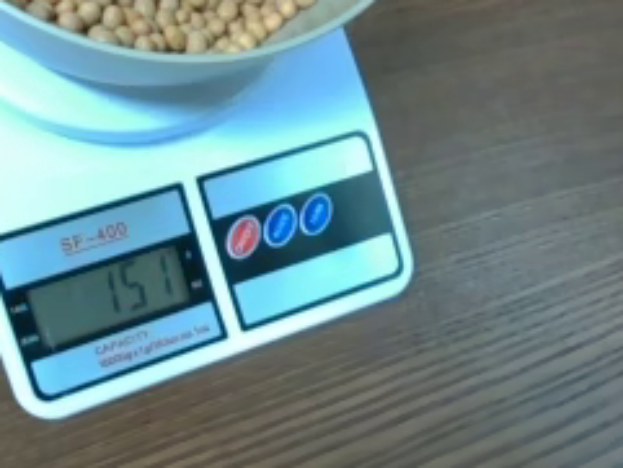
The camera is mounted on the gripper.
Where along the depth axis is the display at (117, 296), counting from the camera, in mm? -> Its depth is about 275mm.
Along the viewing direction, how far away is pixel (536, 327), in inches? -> It's about 13.9in away.
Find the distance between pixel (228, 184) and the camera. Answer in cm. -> The depth is 29.3cm.
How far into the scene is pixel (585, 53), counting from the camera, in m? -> About 0.387m from the camera.
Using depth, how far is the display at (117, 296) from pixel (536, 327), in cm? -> Close to 17.6cm.
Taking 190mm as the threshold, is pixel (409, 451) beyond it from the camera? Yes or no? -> Yes.
